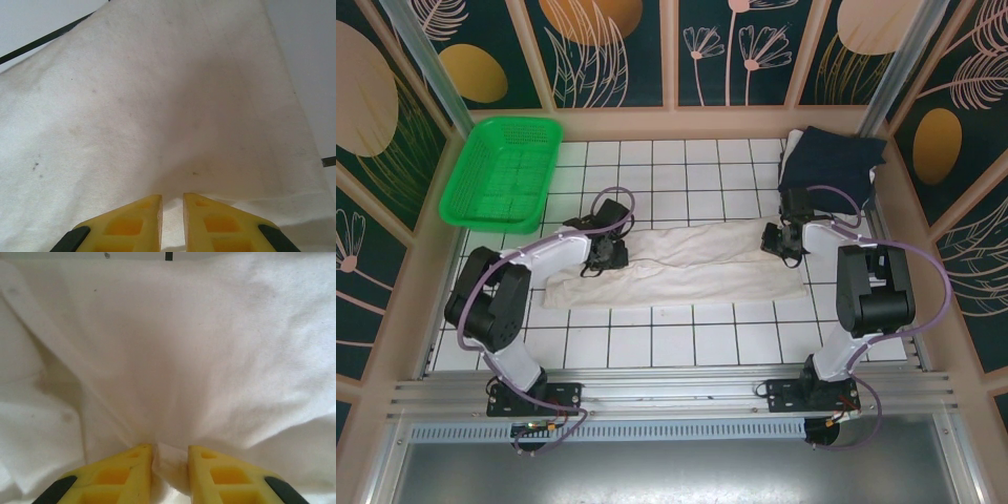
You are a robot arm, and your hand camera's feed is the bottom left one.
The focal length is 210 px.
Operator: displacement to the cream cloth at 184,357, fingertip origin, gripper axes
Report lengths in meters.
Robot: 0.01 right, 0.03 up, 0.04 forward
